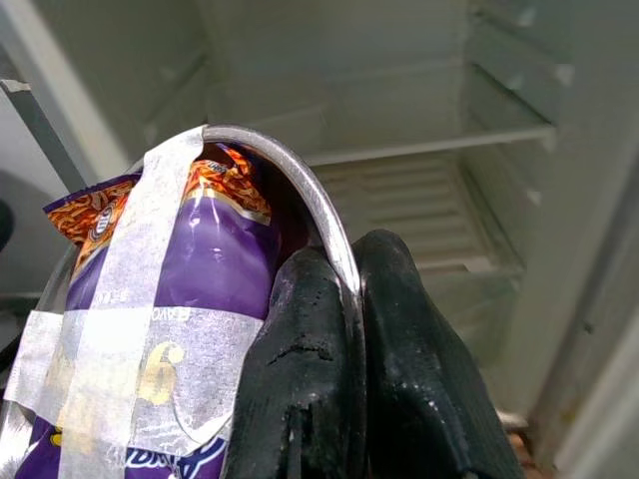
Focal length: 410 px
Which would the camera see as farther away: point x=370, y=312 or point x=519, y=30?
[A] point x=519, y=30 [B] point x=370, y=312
A
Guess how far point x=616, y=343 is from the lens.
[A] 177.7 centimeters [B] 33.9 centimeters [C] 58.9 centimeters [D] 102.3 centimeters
B
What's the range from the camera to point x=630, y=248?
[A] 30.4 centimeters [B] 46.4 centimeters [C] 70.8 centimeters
A
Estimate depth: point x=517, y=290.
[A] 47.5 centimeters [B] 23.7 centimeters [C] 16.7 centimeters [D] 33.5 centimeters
A
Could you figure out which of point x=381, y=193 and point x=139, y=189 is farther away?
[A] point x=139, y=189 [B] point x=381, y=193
B
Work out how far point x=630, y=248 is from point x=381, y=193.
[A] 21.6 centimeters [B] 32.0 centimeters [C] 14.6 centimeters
B
